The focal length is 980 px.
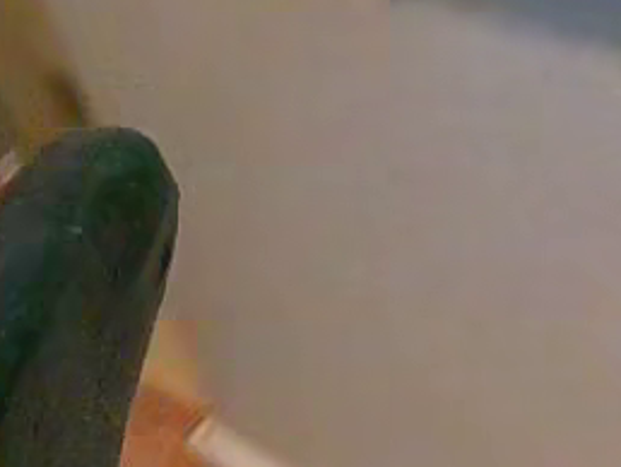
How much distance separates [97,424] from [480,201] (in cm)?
34.7

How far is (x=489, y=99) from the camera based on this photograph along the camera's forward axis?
1.223 feet

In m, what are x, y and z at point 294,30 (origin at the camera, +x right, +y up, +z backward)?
(-0.008, 0.092, -0.434)

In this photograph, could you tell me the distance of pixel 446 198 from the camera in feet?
1.418

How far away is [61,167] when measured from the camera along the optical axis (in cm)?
9.2

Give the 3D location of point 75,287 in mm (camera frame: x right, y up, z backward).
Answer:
(-18, -4, -76)

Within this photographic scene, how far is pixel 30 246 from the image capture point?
0.076 m

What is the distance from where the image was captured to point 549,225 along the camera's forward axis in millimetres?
394

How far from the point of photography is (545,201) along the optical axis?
386 mm

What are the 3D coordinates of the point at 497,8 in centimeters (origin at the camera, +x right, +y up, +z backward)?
(6.7, 8.1, -33.8)

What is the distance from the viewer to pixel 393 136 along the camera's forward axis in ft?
1.412

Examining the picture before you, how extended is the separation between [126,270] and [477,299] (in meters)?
0.387

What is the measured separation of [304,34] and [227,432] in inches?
18.16

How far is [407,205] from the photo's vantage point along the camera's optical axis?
457 millimetres

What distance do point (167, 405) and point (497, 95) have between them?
643 millimetres

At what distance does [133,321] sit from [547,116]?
11.42 inches

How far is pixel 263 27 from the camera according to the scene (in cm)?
44.9
